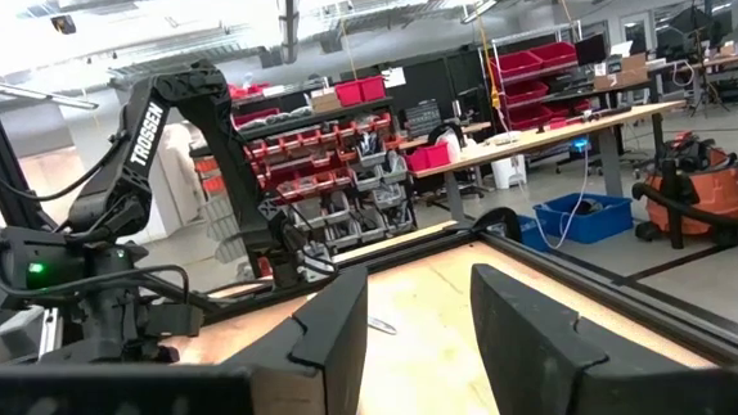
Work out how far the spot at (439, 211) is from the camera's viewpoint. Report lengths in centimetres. 349.4 centimetres
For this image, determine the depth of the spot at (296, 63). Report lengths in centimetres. 500.1 centimetres
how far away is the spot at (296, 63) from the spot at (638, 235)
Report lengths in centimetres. 403.9 centimetres
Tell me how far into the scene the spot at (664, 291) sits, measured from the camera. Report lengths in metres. 1.834 metres
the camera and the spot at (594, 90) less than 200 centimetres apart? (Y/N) N
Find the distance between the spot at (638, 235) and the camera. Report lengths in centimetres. 243.2 centimetres
